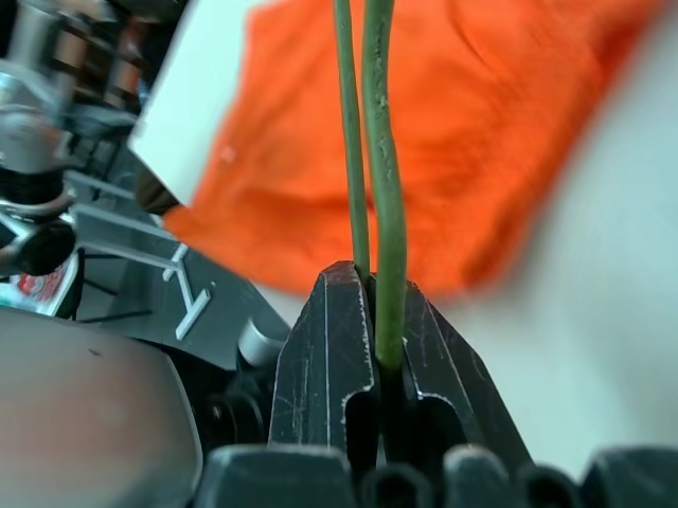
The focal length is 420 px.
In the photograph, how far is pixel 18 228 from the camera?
0.428m

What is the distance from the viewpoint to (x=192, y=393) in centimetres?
34.8

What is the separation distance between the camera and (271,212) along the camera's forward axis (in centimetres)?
31.1

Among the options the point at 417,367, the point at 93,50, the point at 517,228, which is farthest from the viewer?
the point at 93,50

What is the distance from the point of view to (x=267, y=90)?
0.379 meters

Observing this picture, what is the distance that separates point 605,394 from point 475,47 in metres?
0.169

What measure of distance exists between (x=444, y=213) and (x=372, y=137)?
0.445 ft

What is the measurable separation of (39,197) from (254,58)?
0.861ft

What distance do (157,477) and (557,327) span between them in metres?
0.244

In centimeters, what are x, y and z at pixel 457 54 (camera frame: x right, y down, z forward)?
(6.4, -10.4, 21.6)

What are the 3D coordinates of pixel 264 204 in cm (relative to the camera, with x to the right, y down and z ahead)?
(-5.4, -3.7, 32.0)

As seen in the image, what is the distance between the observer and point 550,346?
16.2 cm

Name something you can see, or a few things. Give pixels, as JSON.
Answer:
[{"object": "wire hanger", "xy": [378, 160]}]

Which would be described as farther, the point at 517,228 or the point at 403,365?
the point at 517,228

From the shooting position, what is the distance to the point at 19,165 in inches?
15.06

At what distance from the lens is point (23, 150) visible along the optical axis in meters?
0.368

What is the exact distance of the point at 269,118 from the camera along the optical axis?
1.195 ft

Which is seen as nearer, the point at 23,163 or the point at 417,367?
the point at 417,367
